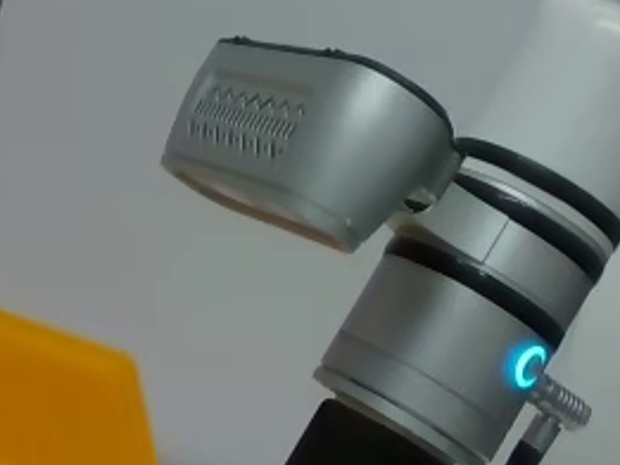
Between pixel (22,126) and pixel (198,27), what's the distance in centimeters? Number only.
12.9
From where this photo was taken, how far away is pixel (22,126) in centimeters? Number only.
89.7
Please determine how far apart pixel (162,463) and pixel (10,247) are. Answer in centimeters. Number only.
16.7
